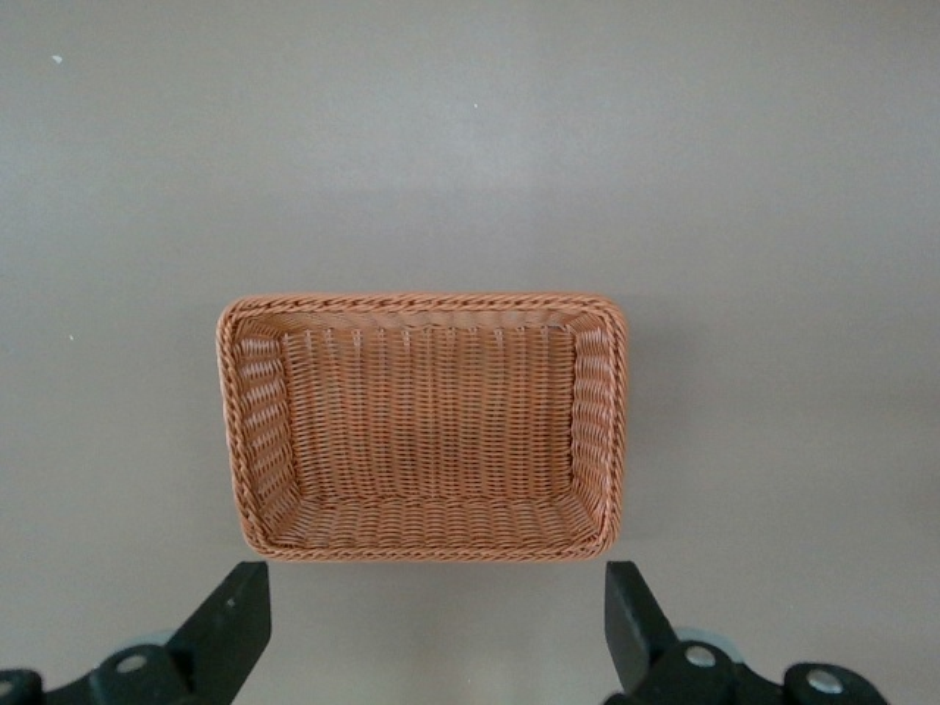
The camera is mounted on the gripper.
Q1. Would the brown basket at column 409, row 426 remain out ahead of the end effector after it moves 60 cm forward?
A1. no

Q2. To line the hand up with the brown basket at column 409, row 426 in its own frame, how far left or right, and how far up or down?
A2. 2.1 in to the left, then 1.4 in down

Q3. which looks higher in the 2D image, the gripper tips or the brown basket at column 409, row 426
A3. the brown basket at column 409, row 426

